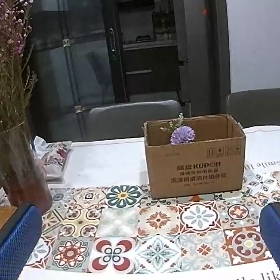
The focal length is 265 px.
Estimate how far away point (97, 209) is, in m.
0.629
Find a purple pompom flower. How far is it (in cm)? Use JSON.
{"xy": [182, 134], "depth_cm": 63.8}
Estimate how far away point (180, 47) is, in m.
1.891
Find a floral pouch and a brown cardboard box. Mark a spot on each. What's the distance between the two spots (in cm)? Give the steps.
Floral pouch: pixel (55, 153), depth ≈ 81.2 cm
Brown cardboard box: pixel (195, 164), depth ≈ 59.9 cm
Offset in the image plane ≈ 41.0 cm
Depth offset = 81.2 - 59.9 = 21.3 cm
Distance = sqrt(offset in the image plane^2 + depth offset^2) = sqrt(41.0^2 + 21.3^2) = 46.2 cm
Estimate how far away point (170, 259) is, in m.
0.468
